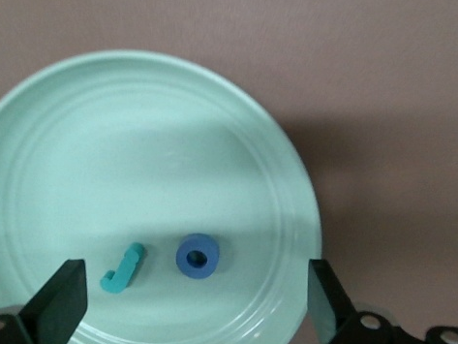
### How do I reposition the tool tip sideways and up or down so it's aimed at the green plate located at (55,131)? (in centimetres) Return JSON. Use signs: + is right and down.
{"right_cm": -8.3, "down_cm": -5.5}

### Would the hand remain short of the green plate following a 7 cm forward move along its axis? Return JSON.
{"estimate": false}

